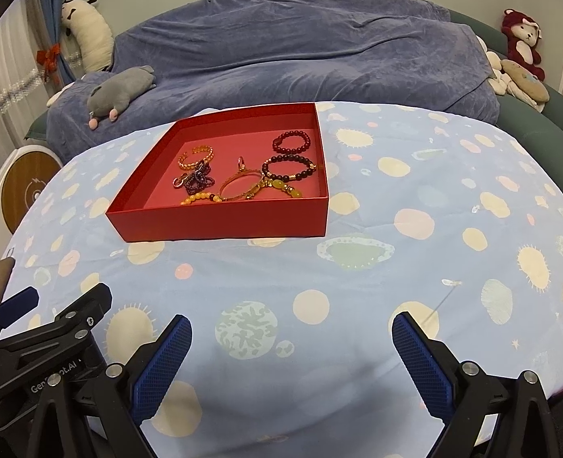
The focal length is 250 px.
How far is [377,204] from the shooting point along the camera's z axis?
0.867ft

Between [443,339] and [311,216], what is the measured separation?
0.16m

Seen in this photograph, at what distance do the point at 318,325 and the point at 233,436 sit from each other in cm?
10.9

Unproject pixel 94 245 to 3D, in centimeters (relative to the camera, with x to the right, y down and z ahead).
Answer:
(-25.9, 1.6, 27.5)

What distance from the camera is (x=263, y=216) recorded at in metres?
0.23

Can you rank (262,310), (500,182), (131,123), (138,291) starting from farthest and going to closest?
1. (131,123)
2. (500,182)
3. (138,291)
4. (262,310)

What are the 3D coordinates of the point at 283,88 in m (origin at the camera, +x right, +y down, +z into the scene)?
(0.001, -0.523, 0.829)

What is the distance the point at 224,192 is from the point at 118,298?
17.9 centimetres

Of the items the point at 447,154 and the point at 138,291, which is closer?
the point at 138,291

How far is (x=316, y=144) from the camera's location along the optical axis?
1.082ft

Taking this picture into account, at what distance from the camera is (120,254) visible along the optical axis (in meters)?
0.26

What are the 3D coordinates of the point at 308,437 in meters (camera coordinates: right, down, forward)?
(0.017, 0.140, 0.125)

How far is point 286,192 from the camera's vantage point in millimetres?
290

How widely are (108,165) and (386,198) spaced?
533mm

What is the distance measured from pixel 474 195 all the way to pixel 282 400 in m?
0.33

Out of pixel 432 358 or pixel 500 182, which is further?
pixel 500 182

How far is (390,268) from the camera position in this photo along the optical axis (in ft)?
0.69

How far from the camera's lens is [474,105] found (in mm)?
761

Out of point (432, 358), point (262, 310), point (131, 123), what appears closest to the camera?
point (432, 358)

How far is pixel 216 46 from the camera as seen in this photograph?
1.03 metres

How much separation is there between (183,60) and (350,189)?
137.7 centimetres

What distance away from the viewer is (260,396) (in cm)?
14.9

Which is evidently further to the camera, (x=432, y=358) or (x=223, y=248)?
(x=223, y=248)
